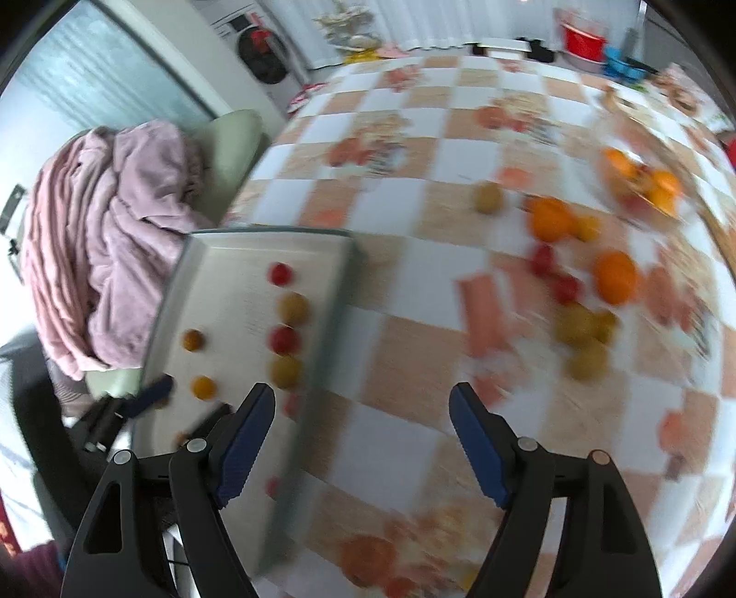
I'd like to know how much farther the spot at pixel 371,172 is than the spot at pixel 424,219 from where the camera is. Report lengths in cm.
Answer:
4.0
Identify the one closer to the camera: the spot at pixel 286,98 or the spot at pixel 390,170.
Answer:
spot at pixel 390,170
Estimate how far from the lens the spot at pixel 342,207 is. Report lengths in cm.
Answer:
25.5
